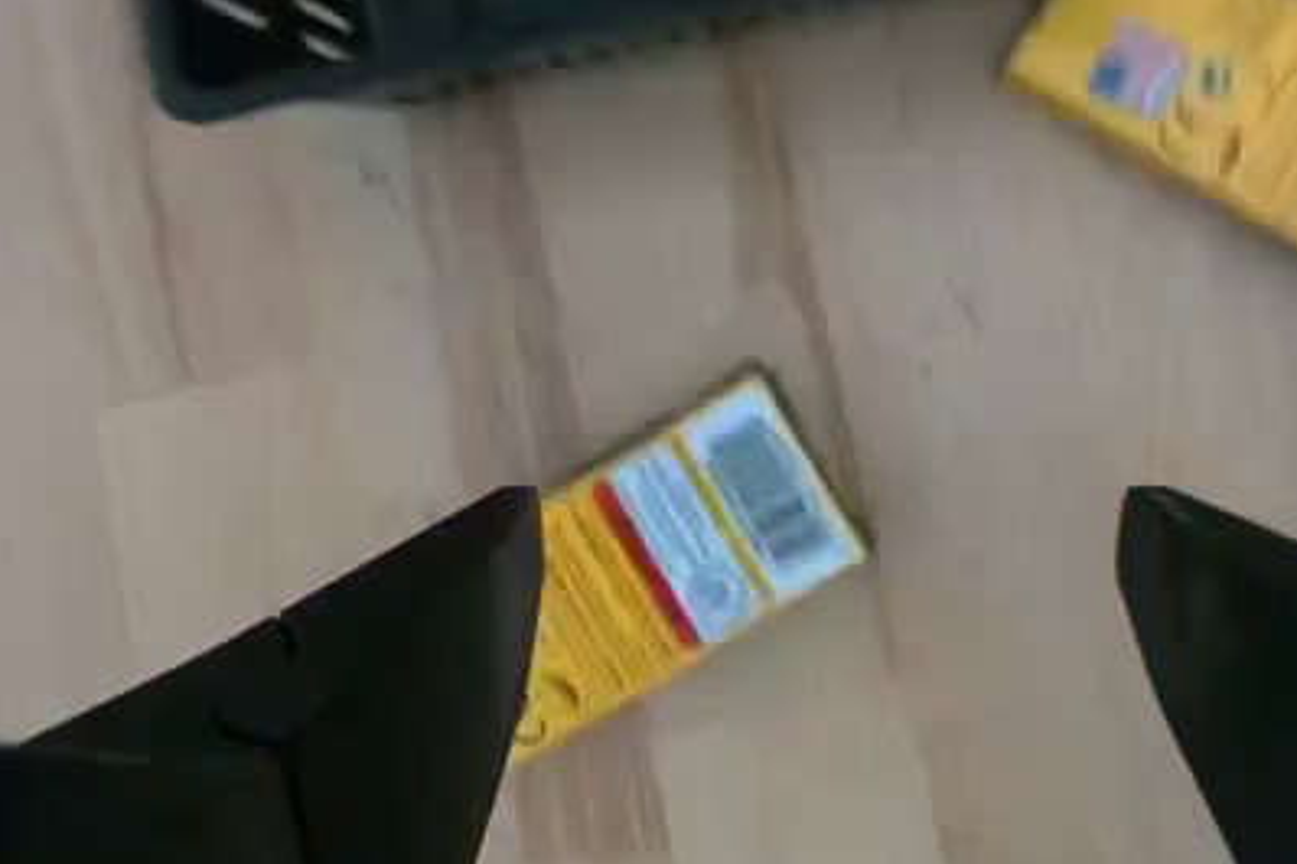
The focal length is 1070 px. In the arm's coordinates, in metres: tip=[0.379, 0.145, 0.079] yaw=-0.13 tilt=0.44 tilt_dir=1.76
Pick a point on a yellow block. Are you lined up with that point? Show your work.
Yellow block: pixel (656, 555)
Where the gripper would land: (863, 475)
Gap right in the picture ≈ -0.035 m
Gap up in the picture ≈ -0.014 m
Picture right, in the arm's axes = (cos(yaw), sin(yaw)) = (cos(-0.13), sin(-0.13)) = (0.992, -0.130)
Picture up, in the arm's axes = (-sin(yaw), cos(yaw)) = (0.130, 0.992)
Move = gap right * picture right + gap up * picture up = -0.035 * (0.992, -0.130) + (-0.014) * (0.130, 0.992) = (-0.037, -0.009) m
New position = tip + move = (0.379, 0.145) + (-0.037, -0.009) = (0.342, 0.136) m
Length of the move = sqrt((-0.037)^2 + (-0.009)^2) = 0.038 m
Lined up (within 0.02 m)? 0.038 >= 0.02, so no
